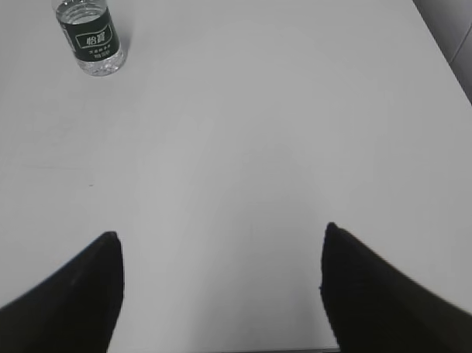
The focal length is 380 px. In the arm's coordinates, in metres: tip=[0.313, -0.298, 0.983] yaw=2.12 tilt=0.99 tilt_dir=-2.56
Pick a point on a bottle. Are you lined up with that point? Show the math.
Bottle: at (91, 35)
Spot straight below the gripper: (229, 348)
Error right in the picture ≈ -0.153 m
Error up in the picture ≈ 0.335 m
Picture right, in the arm's axes = (cos(yaw), sin(yaw)) = (cos(2.12), sin(2.12)) = (-0.522, 0.853)
Picture up, in the arm's axes = (-sin(yaw), cos(yaw)) = (-0.853, -0.522)
Move = error right * picture right + error up * picture up = -0.153 * (-0.522, 0.853) + 0.335 * (-0.853, -0.522) = (-0.206, -0.305) m
Target = tip + move = (0.313, -0.298) + (-0.206, -0.305) = (0.107, -0.603) m
Length of the move = sqrt((-0.206)^2 + (-0.305)^2) = 0.368 m
Lined up (within 0.02 m)? 0.368 >= 0.02, so no
